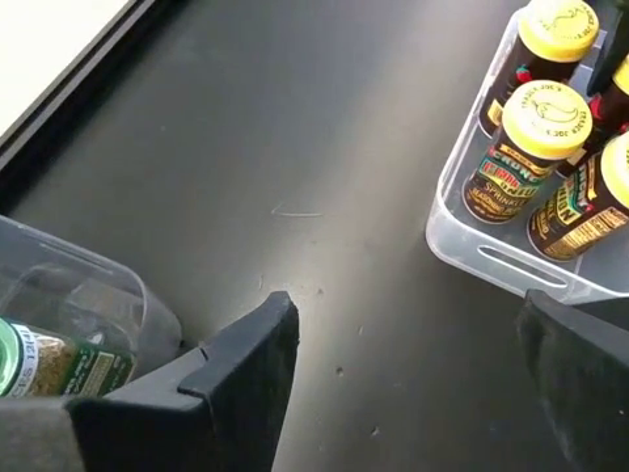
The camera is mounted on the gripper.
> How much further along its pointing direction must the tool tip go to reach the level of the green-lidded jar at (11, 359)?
0.051 m
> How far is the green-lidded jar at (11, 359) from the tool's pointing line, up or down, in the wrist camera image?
down 0.051 m
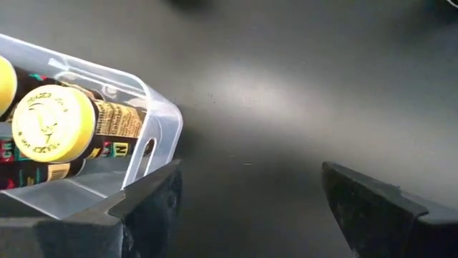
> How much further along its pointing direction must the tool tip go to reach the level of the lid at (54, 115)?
0.039 m
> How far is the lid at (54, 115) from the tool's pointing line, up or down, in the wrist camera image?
up 0.015 m
